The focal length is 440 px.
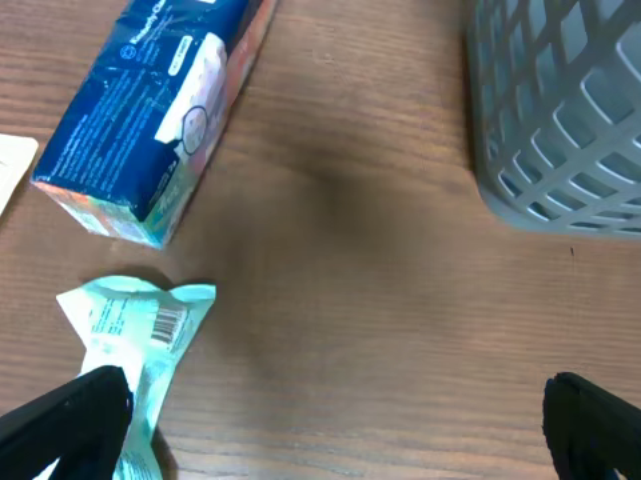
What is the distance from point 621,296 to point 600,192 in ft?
0.437

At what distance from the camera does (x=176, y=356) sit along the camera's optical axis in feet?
0.779

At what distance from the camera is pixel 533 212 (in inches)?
10.09

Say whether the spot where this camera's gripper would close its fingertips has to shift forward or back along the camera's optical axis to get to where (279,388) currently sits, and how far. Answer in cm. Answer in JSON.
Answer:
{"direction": "forward", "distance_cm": 16.2}

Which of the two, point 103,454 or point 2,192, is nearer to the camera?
point 103,454

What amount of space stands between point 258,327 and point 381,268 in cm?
8.7

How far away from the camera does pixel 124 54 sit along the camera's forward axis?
22.9cm

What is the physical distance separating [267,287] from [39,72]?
0.218 meters

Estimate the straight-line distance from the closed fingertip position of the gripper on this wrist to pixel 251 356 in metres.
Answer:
0.175

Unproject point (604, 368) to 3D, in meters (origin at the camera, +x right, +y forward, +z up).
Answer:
(0.190, 0.280, -0.086)

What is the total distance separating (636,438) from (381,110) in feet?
0.946

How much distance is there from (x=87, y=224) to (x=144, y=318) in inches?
2.90

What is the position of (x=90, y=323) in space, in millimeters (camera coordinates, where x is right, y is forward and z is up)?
(-115, 221, -42)

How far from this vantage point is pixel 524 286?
11.49 inches

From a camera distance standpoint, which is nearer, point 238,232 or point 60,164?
point 60,164

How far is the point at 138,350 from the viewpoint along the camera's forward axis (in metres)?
0.217

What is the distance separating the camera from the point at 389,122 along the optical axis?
0.320 metres

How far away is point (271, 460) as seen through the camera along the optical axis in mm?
245

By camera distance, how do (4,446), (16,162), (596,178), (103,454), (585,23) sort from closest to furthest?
(4,446) → (103,454) → (585,23) → (596,178) → (16,162)

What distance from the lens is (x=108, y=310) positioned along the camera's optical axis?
0.730 ft

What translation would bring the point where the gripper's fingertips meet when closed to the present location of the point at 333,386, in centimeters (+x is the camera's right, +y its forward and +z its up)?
(0.5, 16.6, -5.4)

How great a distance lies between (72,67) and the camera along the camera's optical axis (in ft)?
1.007

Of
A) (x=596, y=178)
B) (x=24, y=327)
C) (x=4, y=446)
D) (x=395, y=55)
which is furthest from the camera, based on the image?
(x=395, y=55)

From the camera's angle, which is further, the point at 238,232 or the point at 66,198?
the point at 238,232

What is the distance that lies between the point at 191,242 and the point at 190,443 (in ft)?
0.388

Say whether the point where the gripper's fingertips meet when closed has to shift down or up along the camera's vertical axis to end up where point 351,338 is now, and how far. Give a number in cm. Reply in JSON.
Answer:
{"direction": "down", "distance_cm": 2.7}

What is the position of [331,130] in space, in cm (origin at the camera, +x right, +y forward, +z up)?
(0.9, 31.3, 7.9)
